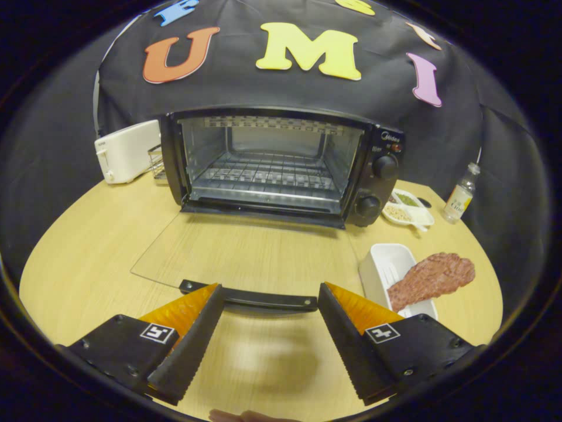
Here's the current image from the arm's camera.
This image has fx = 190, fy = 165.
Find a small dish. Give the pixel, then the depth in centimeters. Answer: x=408, y=208, 36.8 centimetres
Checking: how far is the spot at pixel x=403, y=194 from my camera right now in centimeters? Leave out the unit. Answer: 42.6
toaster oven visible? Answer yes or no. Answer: Yes.
